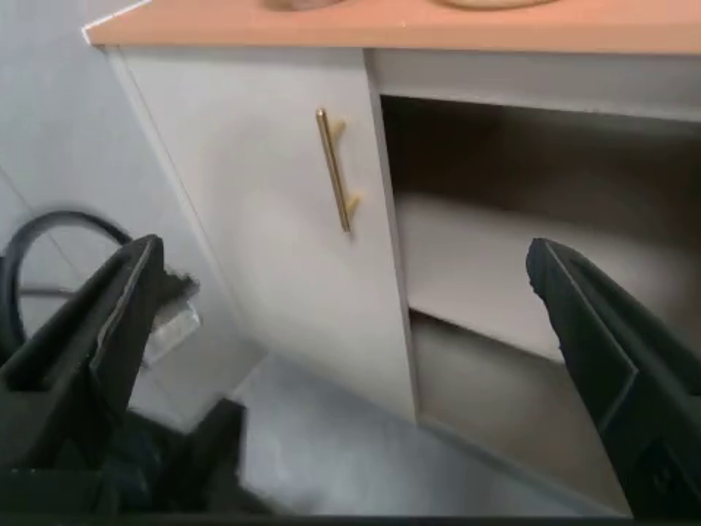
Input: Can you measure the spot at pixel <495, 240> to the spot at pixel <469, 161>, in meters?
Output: 0.199 m
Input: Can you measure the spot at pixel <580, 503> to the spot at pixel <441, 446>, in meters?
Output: 0.228 m
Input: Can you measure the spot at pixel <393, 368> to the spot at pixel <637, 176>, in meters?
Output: 0.471 m
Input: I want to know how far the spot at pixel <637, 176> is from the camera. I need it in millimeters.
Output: 758 mm
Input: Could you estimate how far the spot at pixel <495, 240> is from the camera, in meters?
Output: 0.704 m
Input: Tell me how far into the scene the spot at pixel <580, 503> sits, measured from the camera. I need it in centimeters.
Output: 79.0 cm
